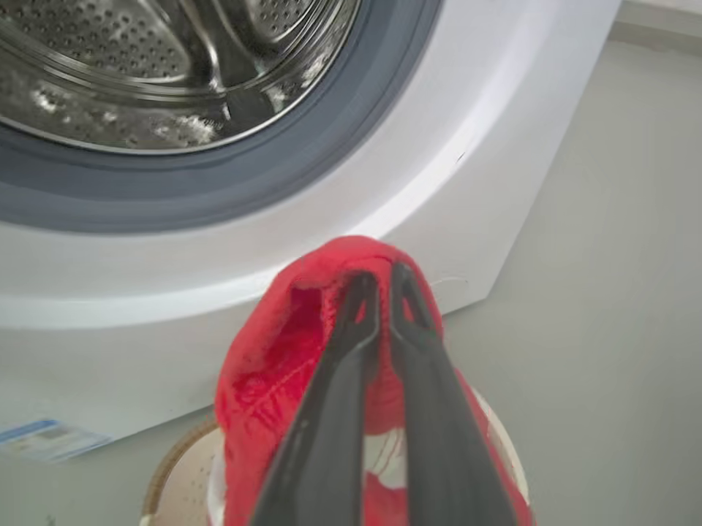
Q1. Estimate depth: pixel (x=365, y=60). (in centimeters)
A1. 24.0

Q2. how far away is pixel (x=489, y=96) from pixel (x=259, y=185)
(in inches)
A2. 7.2

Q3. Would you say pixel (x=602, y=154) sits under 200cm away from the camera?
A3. Yep.

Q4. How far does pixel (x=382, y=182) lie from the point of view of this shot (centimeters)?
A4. 30.0

